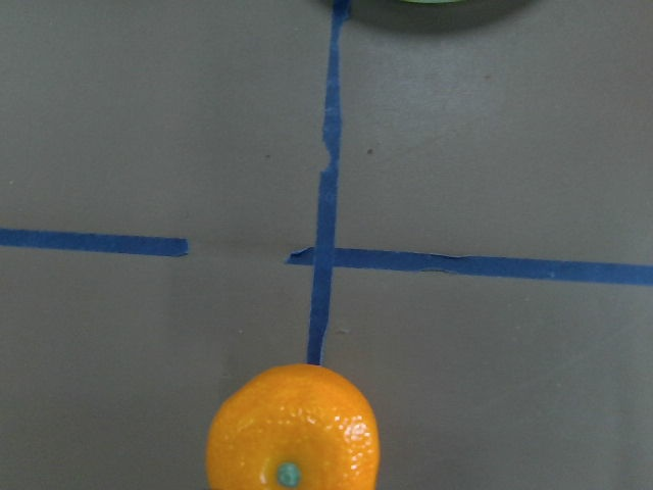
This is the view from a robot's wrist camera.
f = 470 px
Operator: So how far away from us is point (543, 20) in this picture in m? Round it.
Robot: About 0.26 m
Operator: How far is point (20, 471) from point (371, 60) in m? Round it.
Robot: About 0.28 m
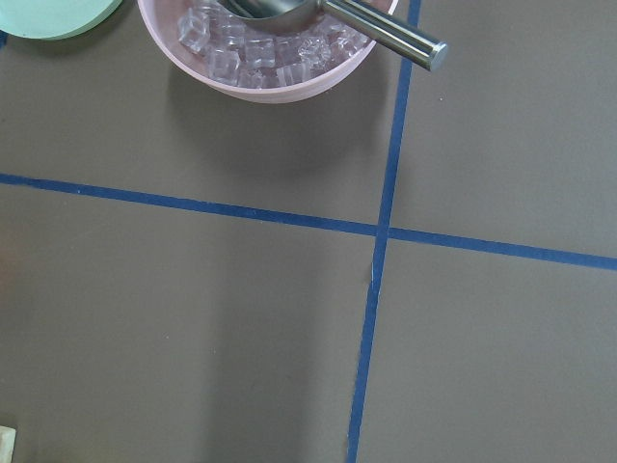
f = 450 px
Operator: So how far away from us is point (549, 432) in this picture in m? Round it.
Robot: About 0.37 m
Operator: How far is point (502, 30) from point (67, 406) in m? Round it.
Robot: About 0.53 m
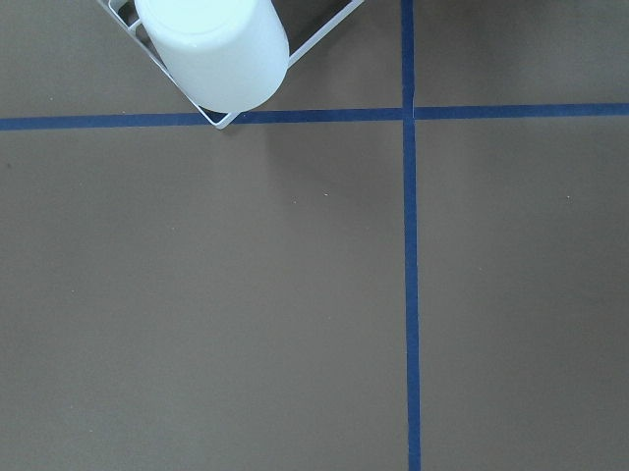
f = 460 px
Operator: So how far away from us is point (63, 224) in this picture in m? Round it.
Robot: About 0.37 m
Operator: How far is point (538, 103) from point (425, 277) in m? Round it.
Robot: About 0.16 m
